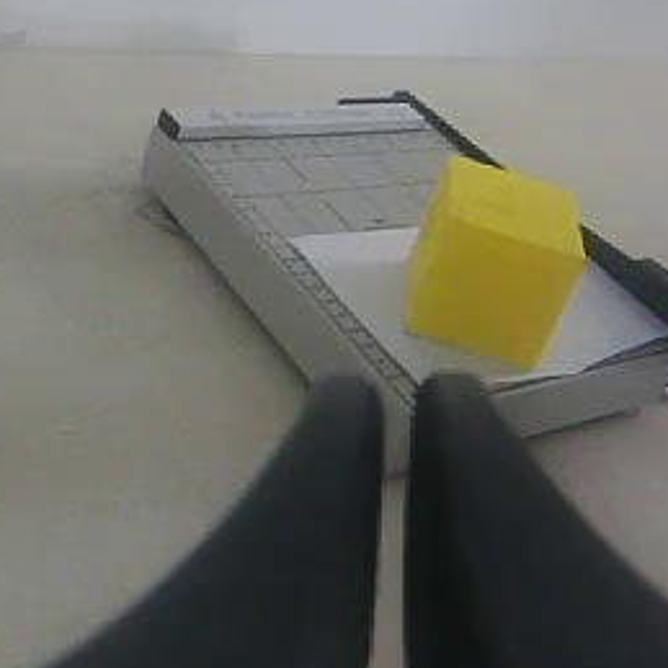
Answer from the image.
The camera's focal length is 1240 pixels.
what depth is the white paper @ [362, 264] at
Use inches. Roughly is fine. 22 inches
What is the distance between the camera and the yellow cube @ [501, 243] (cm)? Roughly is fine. 51 centimetres
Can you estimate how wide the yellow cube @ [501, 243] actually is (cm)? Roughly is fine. 7 centimetres
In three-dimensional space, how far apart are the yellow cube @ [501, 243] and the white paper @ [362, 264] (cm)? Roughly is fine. 8 centimetres
